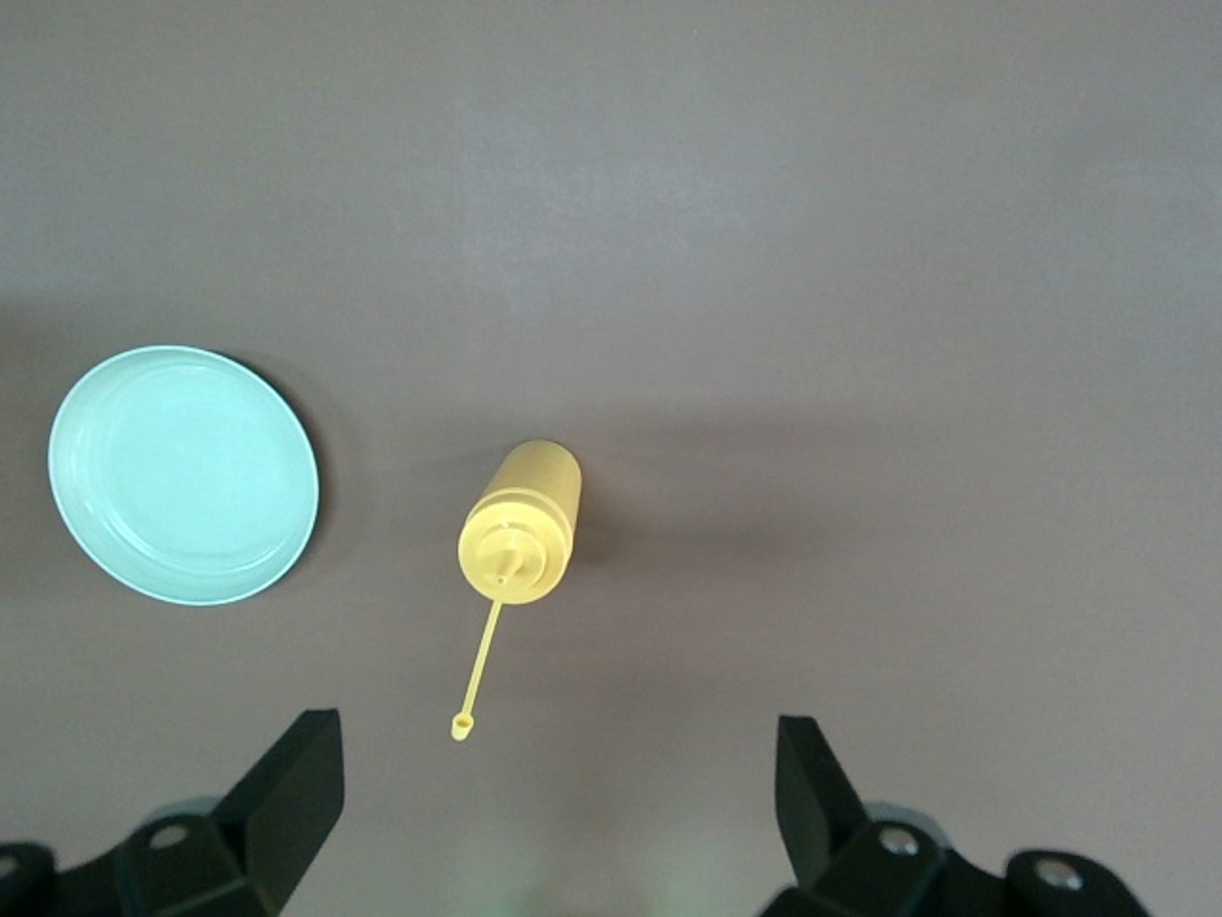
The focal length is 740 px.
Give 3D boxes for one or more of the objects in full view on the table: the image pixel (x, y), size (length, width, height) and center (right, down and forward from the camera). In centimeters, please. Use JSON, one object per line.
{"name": "yellow squeeze bottle", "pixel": [516, 543], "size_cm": [14.2, 5.9, 18.4], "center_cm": [-7.0, 6.5, 48.8]}
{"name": "light blue plate", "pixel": [182, 472], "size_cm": [19.2, 19.2, 2.2], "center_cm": [-32.0, 1.4, 56.1]}

